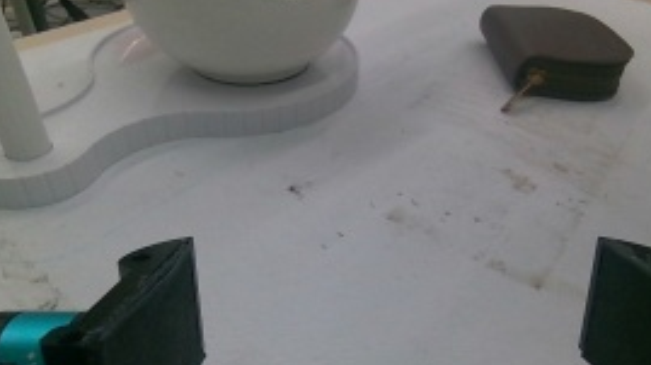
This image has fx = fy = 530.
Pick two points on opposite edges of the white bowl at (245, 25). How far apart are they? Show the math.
Real span ≈ 11.0 cm
Edge pixels: (141, 29), (344, 29)
Span in the image = 344 - 141 = 203 px
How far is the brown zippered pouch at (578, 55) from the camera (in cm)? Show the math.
Real span ≈ 9.2 cm
Edge pixels: (489, 46), (627, 60)
Span in the image = √((627 - 489)² + (60 - 46)²) = 139 px
Depth = focal length · real span / span in the image = 530 · 9.2 / 139 = 35.1 cm
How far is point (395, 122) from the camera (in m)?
0.315
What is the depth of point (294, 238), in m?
0.229
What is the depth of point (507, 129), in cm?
31.7
